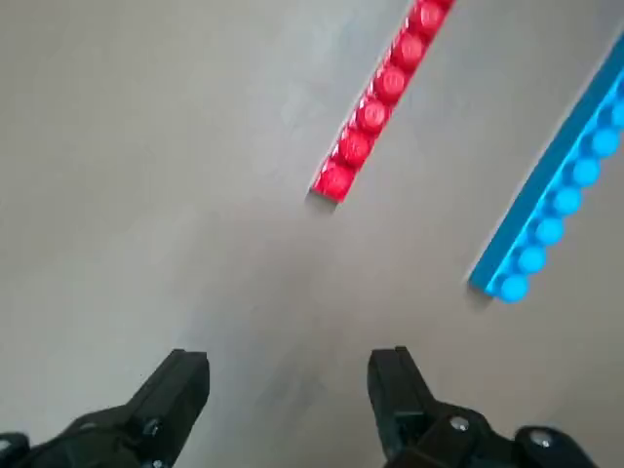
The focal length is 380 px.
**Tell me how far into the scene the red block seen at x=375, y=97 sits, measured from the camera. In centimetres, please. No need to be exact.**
Roughly 33cm.

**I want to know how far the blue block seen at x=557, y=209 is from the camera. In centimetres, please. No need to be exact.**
It's roughly 35cm from the lens.

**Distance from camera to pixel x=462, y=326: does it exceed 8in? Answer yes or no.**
Yes

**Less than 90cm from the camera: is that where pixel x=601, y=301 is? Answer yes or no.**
Yes

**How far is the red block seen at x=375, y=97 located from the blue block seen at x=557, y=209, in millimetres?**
Straight line: 199mm.

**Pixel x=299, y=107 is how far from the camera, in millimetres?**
It's 366mm away.

